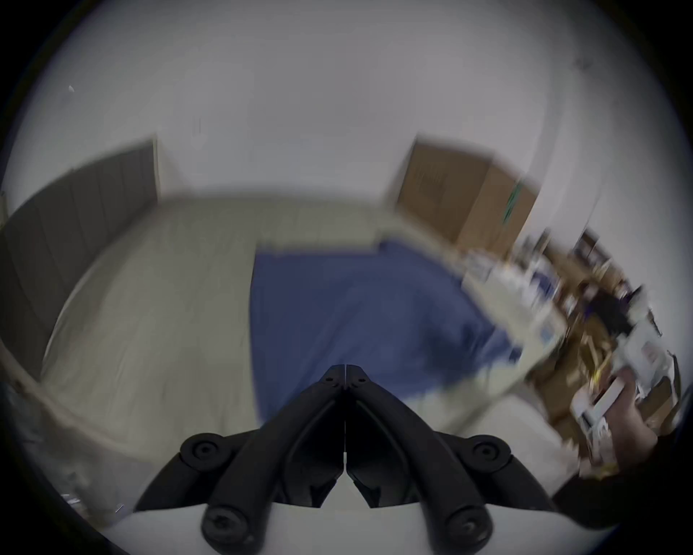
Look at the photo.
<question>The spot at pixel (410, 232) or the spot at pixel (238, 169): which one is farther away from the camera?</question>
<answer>the spot at pixel (238, 169)</answer>
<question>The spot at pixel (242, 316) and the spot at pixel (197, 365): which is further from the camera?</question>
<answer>the spot at pixel (242, 316)</answer>
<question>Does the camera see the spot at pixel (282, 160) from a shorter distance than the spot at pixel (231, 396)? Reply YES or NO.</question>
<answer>NO</answer>
